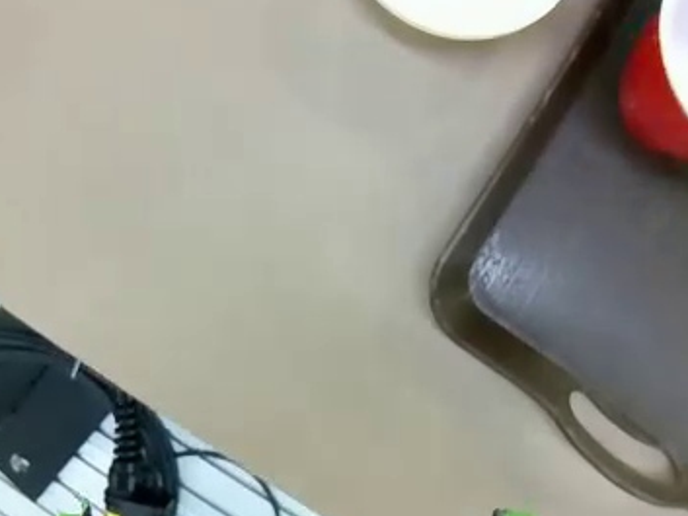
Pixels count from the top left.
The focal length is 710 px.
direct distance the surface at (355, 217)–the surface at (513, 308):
95mm
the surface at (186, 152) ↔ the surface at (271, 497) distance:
287mm
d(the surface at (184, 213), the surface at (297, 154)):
67mm
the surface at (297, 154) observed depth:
365mm
